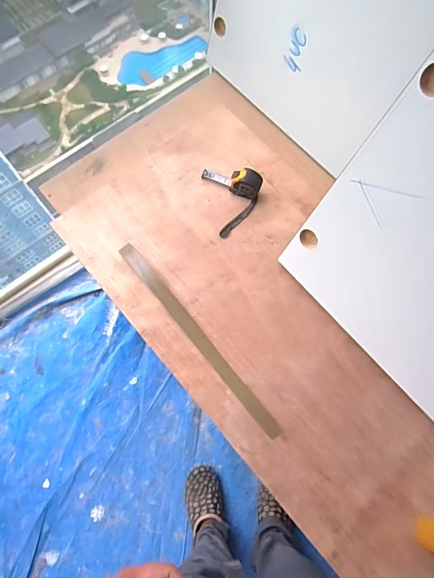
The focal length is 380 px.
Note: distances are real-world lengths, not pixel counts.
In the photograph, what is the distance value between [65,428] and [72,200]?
794 millimetres

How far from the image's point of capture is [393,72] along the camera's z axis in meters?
0.62

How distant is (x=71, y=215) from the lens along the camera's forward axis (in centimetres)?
77.1

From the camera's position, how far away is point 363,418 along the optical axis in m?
0.65

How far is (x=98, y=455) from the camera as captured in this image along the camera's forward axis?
47.70 inches

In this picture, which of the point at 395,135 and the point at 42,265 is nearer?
the point at 395,135

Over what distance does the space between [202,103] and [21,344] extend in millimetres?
988

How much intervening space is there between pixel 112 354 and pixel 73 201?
2.160 feet

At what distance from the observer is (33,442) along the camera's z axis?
4.030ft

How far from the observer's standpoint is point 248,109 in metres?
0.85

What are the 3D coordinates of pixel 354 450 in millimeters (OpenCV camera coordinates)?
(228, 268, 639)

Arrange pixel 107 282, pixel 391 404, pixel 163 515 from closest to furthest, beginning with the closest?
1. pixel 391 404
2. pixel 107 282
3. pixel 163 515

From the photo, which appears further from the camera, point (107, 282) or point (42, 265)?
point (42, 265)

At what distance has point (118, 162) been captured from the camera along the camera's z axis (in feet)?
2.65

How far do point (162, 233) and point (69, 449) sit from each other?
2.768 feet

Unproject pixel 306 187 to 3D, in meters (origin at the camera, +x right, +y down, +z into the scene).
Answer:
(0.184, -0.210, 0.795)

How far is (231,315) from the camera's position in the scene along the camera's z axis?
0.72m

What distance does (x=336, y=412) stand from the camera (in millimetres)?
657

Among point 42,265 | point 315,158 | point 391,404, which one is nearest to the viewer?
point 391,404

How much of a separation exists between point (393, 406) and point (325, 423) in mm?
120

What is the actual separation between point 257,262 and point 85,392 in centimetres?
82.7

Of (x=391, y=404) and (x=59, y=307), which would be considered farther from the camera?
(x=59, y=307)

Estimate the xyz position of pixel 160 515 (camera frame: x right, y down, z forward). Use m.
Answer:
(-0.171, 0.687, 1.163)
